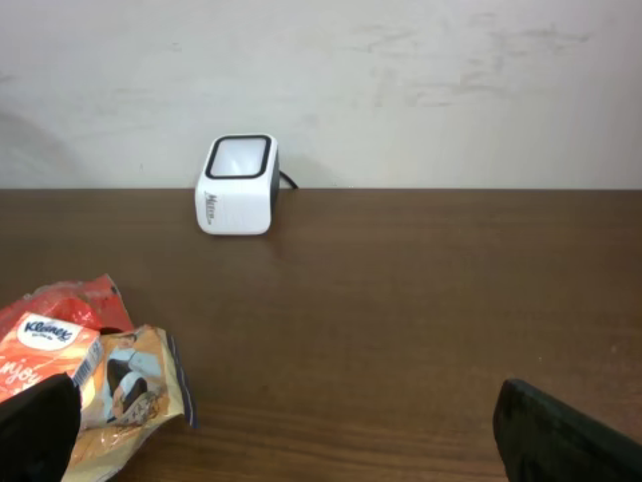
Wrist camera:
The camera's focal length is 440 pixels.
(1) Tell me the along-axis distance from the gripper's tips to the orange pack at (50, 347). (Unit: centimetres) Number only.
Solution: 13.7
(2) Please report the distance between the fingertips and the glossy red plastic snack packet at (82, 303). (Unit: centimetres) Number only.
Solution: 28.9
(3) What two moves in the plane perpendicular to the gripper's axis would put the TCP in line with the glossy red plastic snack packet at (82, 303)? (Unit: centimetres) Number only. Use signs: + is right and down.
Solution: -15.9, 11.4
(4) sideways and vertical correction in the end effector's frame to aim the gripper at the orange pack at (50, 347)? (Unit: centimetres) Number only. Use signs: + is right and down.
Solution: -14.2, 9.6
